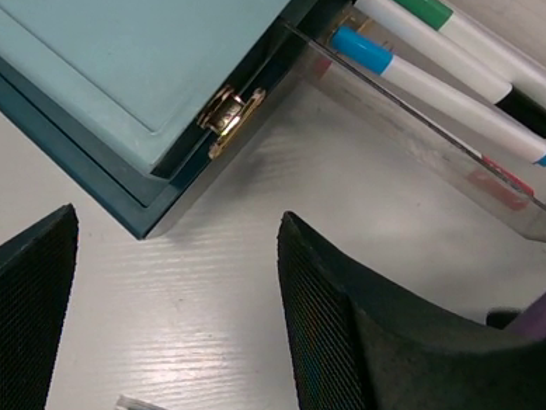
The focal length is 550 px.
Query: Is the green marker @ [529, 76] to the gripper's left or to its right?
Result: Right for the green marker @ [529, 76].
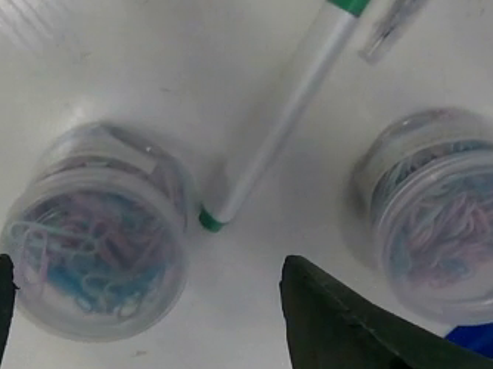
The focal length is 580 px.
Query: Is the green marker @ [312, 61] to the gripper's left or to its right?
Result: Right for the green marker @ [312, 61].
